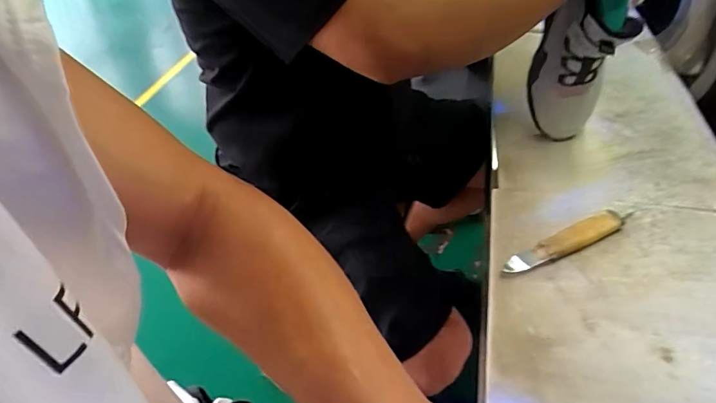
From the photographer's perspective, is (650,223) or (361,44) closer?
(361,44)

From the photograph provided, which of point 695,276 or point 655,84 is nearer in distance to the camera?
point 695,276

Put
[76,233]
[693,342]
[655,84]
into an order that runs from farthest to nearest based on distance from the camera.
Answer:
[655,84]
[693,342]
[76,233]

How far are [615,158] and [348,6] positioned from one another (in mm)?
465

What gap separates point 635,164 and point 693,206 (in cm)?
9.4

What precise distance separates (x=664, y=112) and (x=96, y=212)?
81.8cm

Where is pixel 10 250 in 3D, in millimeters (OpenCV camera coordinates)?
(-139, 19, 193)

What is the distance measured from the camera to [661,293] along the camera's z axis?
0.491 metres

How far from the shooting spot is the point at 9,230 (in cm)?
19.4

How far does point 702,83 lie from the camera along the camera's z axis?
0.795 metres

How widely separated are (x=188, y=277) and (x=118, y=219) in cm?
7.8

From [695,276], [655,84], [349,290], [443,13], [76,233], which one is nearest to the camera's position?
[76,233]

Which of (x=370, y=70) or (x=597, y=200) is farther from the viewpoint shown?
(x=597, y=200)

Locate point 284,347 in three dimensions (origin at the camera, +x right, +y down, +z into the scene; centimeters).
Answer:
(-4.4, 8.8, 29.2)

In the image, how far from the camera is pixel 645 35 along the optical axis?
95.4 centimetres

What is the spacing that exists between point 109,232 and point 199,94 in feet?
7.970

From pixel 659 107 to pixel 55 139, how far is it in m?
0.840

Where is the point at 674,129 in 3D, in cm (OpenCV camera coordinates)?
(47.4, -10.8, 72.4)

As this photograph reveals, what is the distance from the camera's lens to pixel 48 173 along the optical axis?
0.230m

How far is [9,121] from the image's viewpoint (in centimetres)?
21.2

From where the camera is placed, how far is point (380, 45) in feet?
1.354

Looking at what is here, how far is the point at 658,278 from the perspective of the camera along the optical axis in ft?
1.661

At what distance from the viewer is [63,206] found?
0.243m
